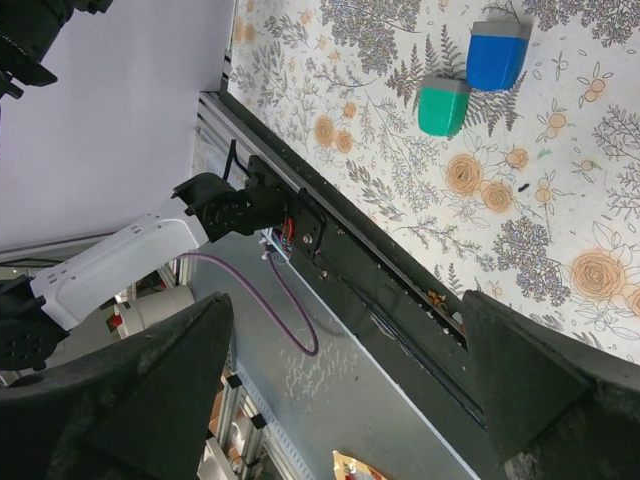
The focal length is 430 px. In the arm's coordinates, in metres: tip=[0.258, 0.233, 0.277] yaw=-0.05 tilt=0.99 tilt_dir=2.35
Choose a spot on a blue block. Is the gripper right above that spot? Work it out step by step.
Blue block: at (499, 37)
Where the gripper would land: (619, 201)
Gap right in the image ≈ -0.096 m
Gap up in the image ≈ 0.123 m
Image right, in the arm's axes = (cos(yaw), sin(yaw)) = (cos(-0.05), sin(-0.05)) = (0.999, -0.050)
Image up, in the arm's axes = (-sin(yaw), cos(yaw)) = (0.050, 0.999)
Move = gap right × image right + gap up × image up = -0.096 × (0.999, -0.050) + 0.123 × (0.050, 0.999) = (-0.090, 0.128) m
Goal = tip + move = (0.258, 0.233) + (-0.090, 0.128) = (0.168, 0.361) m
Length of the move = √((-0.090)² + 0.128²) = 0.156 m
Lined up (within 0.02 m)? 0.156 ≥ 0.02, so no
